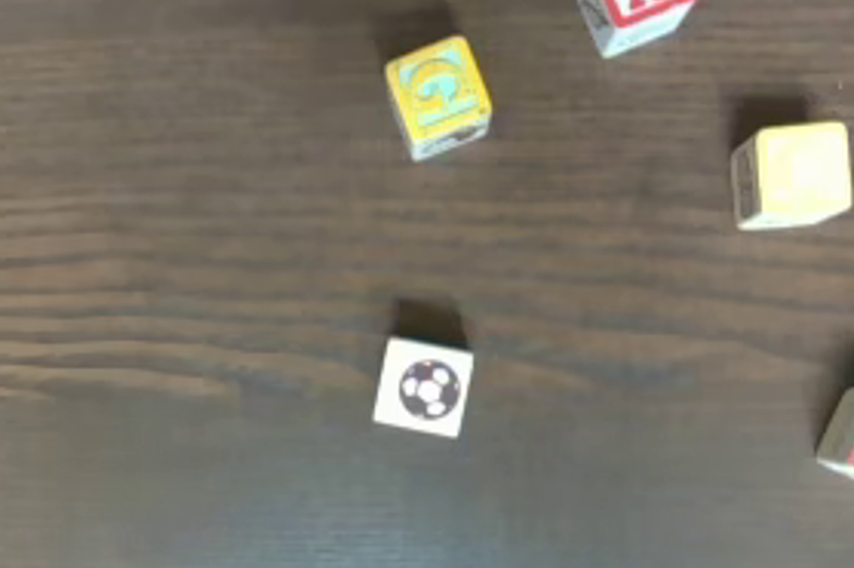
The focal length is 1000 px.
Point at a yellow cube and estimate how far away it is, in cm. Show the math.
Position in the image: (787, 167)
Endpoints: (787, 126), (797, 227)
Span in the image = sqrt((797 - 787)^2 + (227 - 126)^2) = 101 px
Real span ≈ 3.4 cm
Distance = focal length * real span / span in the image = 1000 * 3.4 / 101 = 33.7 cm
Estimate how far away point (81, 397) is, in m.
0.398
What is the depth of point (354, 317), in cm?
38.5
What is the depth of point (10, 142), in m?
0.402
